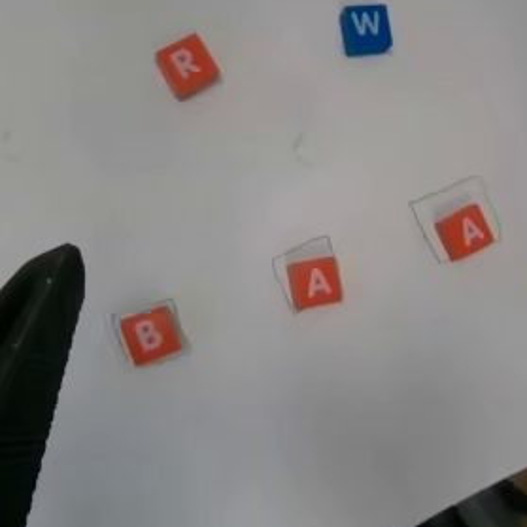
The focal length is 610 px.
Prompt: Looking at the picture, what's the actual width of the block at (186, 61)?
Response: 32 mm, roughly.

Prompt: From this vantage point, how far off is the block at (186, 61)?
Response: That's 383 mm.

